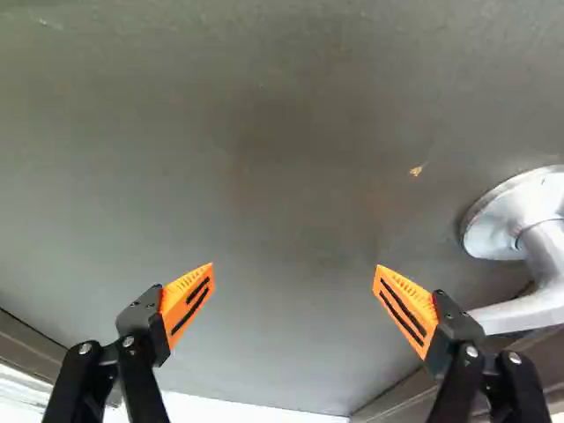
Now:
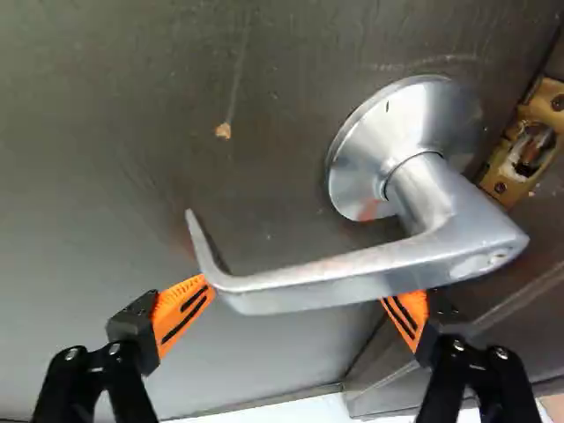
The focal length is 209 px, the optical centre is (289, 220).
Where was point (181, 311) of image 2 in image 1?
on the gripper
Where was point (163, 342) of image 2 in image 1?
on the gripper
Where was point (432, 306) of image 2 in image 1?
moved
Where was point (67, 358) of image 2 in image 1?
on the gripper
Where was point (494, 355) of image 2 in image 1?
on the gripper
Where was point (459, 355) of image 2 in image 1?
on the gripper
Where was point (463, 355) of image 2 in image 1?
on the gripper
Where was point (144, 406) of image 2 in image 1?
on the gripper
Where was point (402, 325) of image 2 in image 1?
on the gripper
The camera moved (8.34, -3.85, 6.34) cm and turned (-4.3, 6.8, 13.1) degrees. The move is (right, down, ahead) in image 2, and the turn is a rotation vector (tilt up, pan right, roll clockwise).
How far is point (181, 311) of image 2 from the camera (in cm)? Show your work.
In image 1: it moves with the camera, so can't triangulate
Estimated depth ≈ 13.7 cm
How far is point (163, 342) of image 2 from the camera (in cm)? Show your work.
In image 1: it moves with the camera, so can't triangulate
Estimated depth ≈ 11.9 cm
